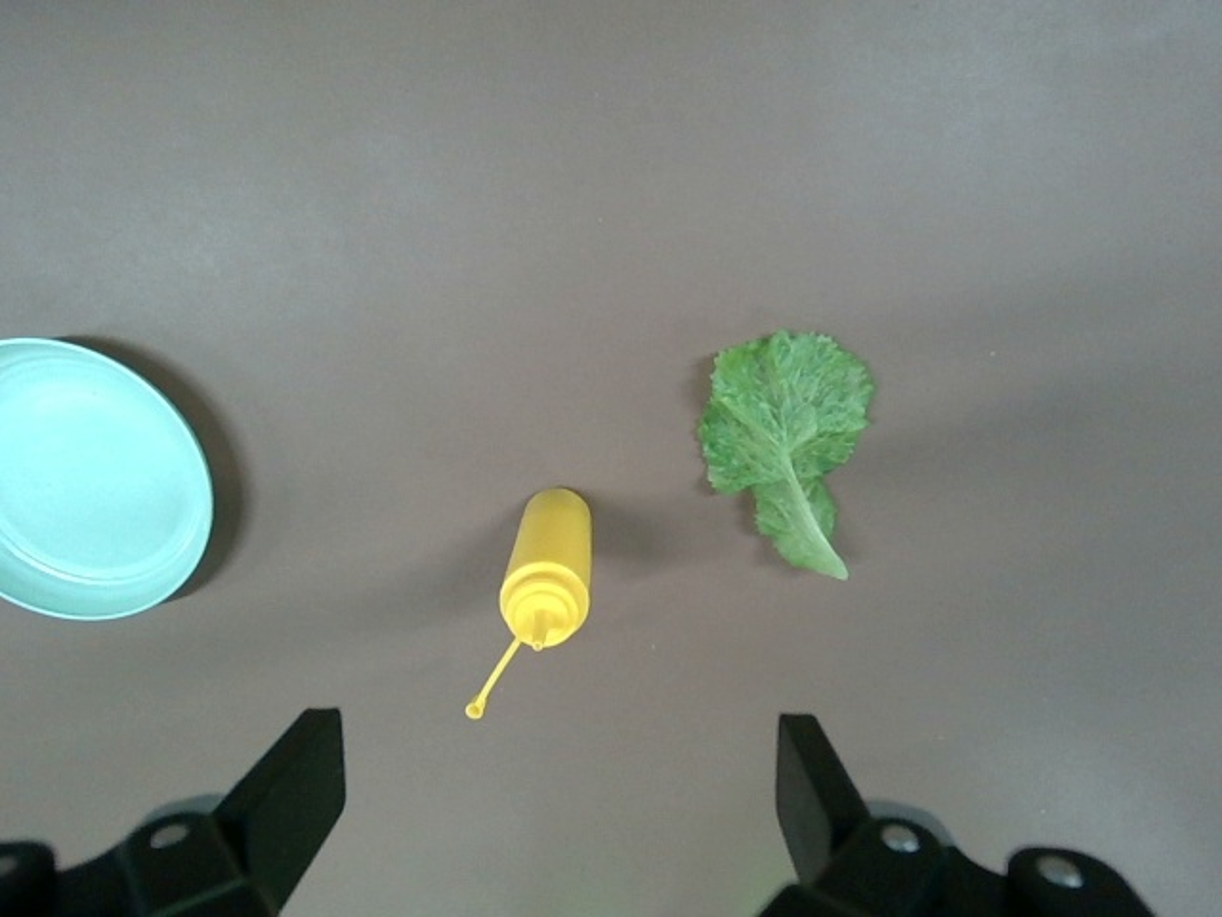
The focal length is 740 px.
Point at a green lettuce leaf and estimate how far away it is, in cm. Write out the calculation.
Pixel: (783, 421)
Edge pixels: (768, 535), (797, 332)
Apparent size = √((797 - 768)² + (535 - 332)²) = 205 px
True size ≈ 13.8 cm
Distance from the camera = focal length × true size / apparent size = 740 × 13.8 / 205 = 49.8 cm
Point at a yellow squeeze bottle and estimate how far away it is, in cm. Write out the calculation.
Pixel: (545, 591)
Edge pixels: (500, 598), (583, 622)
Apparent size = √((583 - 500)² + (622 - 598)²) = 86 px
True size ≈ 4.5 cm
Distance from the camera = focal length × true size / apparent size = 740 × 4.5 / 86 = 38.7 cm
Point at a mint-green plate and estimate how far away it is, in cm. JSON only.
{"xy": [104, 469], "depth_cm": 50.8}
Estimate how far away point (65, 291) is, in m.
0.480
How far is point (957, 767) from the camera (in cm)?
59.0
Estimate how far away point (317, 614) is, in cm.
54.8
